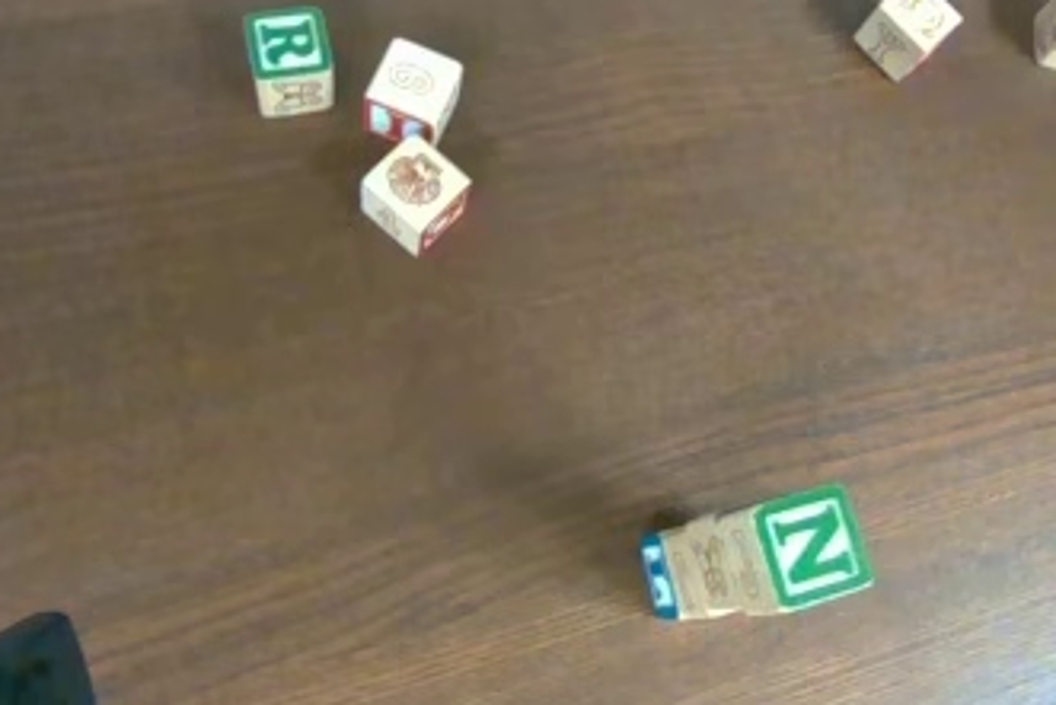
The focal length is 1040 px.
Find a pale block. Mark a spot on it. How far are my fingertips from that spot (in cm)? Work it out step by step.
Where the fingertips would meet: pixel (595, 665), depth ≈ 9.5 cm
Pale block: pixel (416, 186), depth ≈ 39.5 cm
Forward = object depth − fingertip depth = 39.5 − 9.5 = 30.0 cm
Right of the fingertips ≈ -7.1 cm
Down from the fingertips ≈ -7.6 cm
Total distance = √(forward² + right² + down²) = √(30.0² + (-7.1)² + (-7.6)²) = 31.8 cm
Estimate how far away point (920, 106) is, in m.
0.497
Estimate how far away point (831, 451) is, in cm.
42.9
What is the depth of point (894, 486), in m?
0.431
